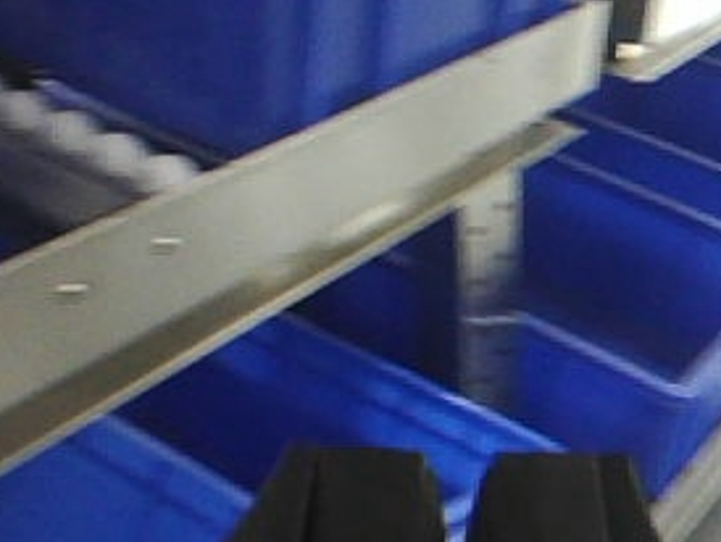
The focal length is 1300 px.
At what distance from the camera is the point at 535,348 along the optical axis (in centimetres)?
121.7

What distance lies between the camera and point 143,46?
0.707 m

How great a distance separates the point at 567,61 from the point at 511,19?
7.7cm

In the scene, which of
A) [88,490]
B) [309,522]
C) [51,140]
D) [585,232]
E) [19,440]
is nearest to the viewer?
[309,522]

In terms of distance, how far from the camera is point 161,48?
2.298 ft

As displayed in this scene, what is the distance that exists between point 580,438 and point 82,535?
52.3 cm

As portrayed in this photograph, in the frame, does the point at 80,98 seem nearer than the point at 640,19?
Yes

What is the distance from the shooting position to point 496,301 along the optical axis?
1025 millimetres

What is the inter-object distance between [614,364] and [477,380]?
0.171 metres

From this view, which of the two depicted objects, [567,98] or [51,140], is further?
[567,98]

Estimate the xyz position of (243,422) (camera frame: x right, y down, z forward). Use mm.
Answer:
(-105, 136, 1171)

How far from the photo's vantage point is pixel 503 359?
1.079m

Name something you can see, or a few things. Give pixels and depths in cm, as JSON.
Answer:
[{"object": "shelf", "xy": [130, 295], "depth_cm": 61.6}]

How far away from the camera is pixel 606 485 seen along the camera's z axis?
11.3 cm

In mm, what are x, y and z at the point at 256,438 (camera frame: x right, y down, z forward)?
(-93, 150, 1169)

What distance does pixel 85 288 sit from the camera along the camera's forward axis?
58.9 cm

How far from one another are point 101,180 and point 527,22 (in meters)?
0.318

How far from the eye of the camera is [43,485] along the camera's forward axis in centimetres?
91.8
